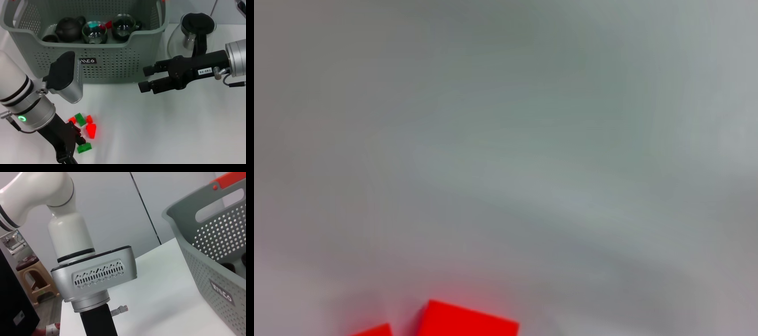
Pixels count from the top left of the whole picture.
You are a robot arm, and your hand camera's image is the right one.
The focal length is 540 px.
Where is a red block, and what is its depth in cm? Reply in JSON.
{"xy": [467, 319], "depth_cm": 18.8}
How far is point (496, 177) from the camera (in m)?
0.213
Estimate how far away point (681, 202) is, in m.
0.230
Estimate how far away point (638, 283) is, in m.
0.212
